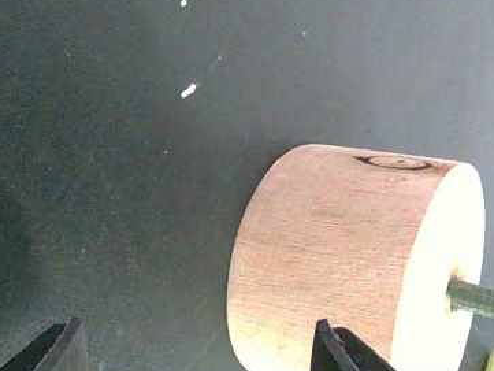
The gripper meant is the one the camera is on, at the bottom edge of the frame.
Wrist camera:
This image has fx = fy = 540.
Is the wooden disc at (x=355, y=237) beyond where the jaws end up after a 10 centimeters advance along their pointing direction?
No
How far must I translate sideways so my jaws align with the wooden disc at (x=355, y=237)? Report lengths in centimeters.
Just about 3.9 centimeters right.
